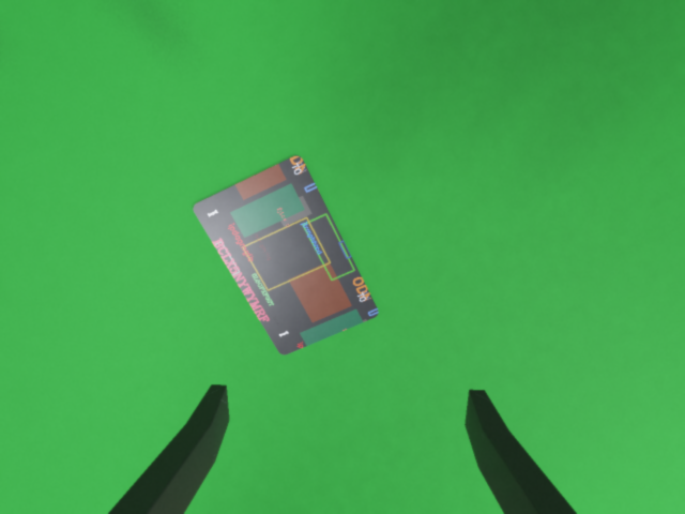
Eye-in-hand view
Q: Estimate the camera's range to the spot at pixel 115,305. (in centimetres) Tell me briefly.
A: Looking through the camera, the spot at pixel 115,305 is about 24 cm away.
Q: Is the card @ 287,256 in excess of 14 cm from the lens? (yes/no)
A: Yes.
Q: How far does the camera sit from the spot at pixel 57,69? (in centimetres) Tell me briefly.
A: The range from the camera to the spot at pixel 57,69 is 20 cm.
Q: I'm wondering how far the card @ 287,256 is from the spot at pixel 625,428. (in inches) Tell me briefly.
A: The distance separating the spot at pixel 625,428 and the card @ 287,256 is roughly 8 in.
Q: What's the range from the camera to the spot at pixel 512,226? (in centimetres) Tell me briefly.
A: Along the camera's viewing axis, the spot at pixel 512,226 is 23 cm out.
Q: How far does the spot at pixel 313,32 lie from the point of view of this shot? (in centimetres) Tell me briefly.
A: The spot at pixel 313,32 sits 20 cm from the camera.
